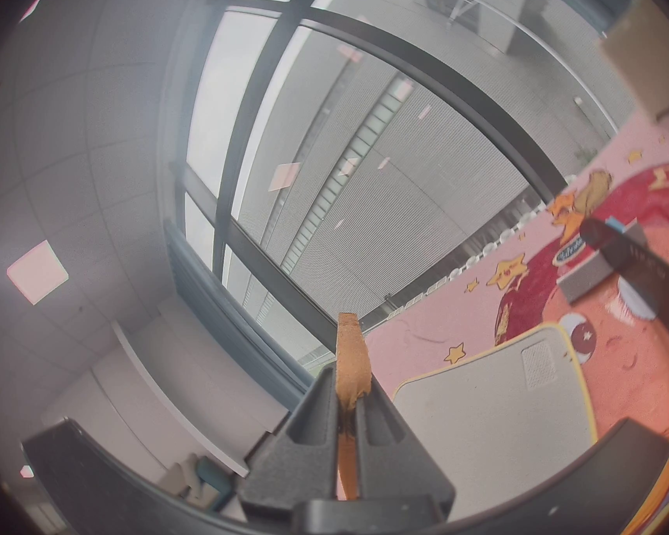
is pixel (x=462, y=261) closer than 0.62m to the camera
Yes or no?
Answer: No.
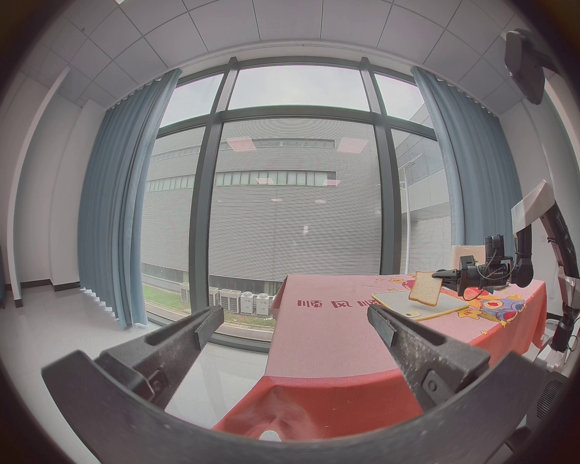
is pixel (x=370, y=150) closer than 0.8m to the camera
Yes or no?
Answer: No.
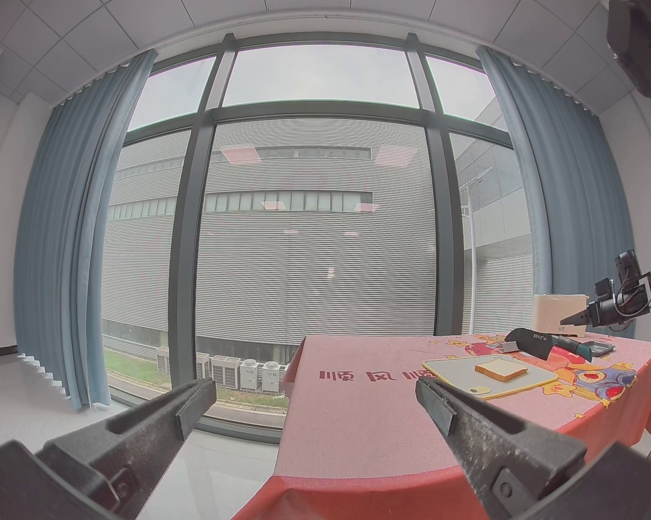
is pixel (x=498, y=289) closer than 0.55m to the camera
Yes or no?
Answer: No.
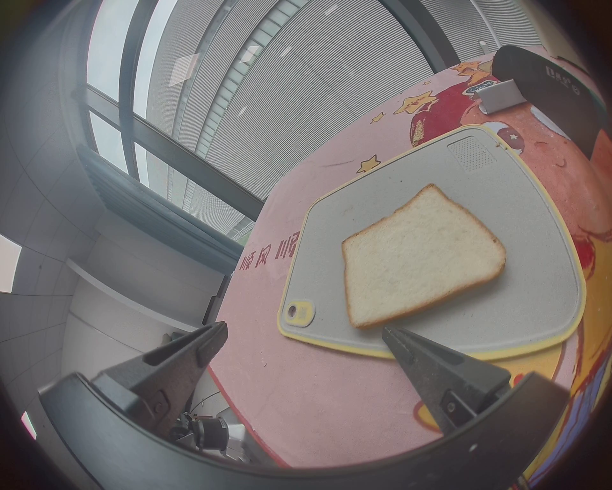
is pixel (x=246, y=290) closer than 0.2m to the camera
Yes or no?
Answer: No.
